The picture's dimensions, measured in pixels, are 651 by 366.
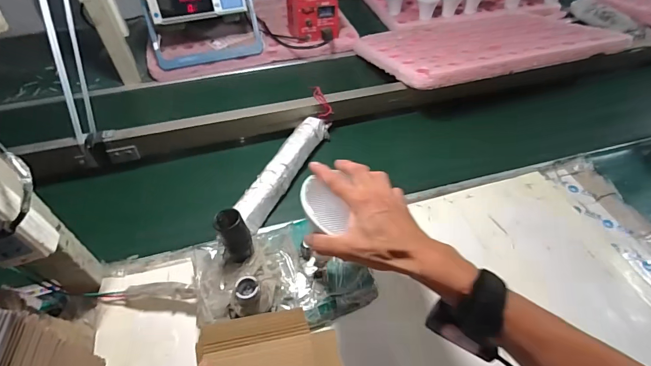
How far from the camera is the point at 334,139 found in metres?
0.795

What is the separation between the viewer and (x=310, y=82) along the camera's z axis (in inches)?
43.07

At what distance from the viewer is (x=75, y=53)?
0.665 metres

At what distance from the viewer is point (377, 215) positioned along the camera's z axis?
1.242ft

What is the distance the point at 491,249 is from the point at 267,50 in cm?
70.5

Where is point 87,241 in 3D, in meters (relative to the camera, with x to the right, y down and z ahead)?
(-0.360, 0.088, 0.579)

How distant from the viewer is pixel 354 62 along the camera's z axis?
1010 mm

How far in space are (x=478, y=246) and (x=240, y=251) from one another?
35.7 cm

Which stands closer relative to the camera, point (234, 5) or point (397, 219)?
point (397, 219)

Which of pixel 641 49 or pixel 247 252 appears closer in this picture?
pixel 247 252

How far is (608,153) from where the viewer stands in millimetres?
679

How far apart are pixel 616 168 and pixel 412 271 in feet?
1.808

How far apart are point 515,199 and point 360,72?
56.2cm

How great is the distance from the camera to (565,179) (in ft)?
2.120

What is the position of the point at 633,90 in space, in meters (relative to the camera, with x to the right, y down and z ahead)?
(0.845, -0.255, 0.979)

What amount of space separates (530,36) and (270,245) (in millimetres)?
759

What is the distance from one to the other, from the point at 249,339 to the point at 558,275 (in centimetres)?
44.8

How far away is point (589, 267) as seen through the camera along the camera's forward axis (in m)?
0.532

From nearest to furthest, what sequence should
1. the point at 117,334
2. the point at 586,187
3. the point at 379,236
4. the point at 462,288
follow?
the point at 462,288, the point at 379,236, the point at 117,334, the point at 586,187

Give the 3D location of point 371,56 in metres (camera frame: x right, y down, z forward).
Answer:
(0.110, -0.301, 0.871)

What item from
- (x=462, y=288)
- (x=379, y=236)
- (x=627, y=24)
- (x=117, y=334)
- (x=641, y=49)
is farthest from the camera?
(x=627, y=24)

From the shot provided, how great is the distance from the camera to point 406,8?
106.5cm

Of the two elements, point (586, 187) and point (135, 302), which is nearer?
point (135, 302)
